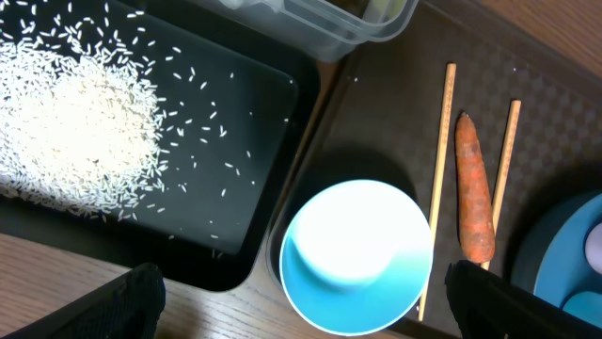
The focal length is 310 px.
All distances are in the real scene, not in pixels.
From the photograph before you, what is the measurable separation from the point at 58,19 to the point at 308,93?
0.635ft

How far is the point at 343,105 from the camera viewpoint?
10.35 inches

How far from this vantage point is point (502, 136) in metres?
0.291

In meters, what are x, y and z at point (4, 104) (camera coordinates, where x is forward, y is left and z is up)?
(0.220, 0.218, 0.047)

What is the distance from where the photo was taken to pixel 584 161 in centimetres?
31.0

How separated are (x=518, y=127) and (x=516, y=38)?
0.273 ft

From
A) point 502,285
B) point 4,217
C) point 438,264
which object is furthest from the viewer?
point 438,264

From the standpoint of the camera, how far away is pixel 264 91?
0.823ft

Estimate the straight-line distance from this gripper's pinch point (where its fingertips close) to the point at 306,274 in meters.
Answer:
0.173

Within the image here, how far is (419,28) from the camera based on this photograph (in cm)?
26.9

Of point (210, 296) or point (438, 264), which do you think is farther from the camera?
point (438, 264)

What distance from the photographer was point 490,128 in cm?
28.8

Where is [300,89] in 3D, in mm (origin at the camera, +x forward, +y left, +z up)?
(256, 3, 67)

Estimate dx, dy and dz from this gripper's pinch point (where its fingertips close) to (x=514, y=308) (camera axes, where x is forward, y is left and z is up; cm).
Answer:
(-2.9, -4.7, 0.3)

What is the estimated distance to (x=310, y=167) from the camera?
262 mm

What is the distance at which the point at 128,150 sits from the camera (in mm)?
236

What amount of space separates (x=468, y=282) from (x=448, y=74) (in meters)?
0.240

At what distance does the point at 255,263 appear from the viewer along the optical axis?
254 millimetres

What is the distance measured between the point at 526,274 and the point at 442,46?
0.216 metres

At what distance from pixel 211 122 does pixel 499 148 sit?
26.8 cm

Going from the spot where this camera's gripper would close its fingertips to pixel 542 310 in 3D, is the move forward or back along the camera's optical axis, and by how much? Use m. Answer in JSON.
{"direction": "back", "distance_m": 0.033}

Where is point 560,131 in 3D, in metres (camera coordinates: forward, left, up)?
(0.302, -0.256, 0.039)

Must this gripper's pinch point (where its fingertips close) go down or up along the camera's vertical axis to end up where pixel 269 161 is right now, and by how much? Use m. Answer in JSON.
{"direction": "up", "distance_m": 0.041}

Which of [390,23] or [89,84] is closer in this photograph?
[390,23]

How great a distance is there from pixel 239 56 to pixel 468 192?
0.229 metres

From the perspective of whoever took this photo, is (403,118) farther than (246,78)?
Yes

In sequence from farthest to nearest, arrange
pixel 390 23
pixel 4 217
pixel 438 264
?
pixel 438 264
pixel 4 217
pixel 390 23
